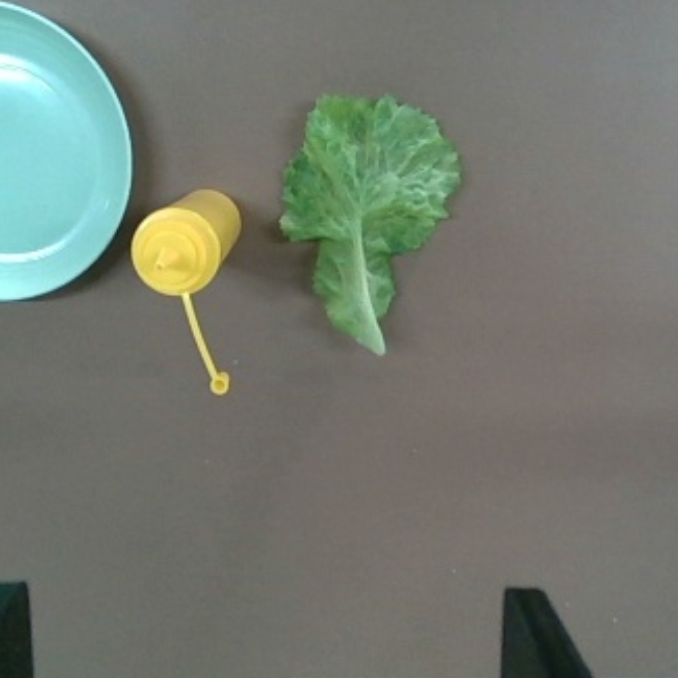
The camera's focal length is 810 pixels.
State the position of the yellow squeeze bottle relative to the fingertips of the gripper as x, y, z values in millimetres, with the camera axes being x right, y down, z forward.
(-63, -99, 259)
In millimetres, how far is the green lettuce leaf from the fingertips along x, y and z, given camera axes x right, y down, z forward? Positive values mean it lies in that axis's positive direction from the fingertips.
(43, -157, 380)
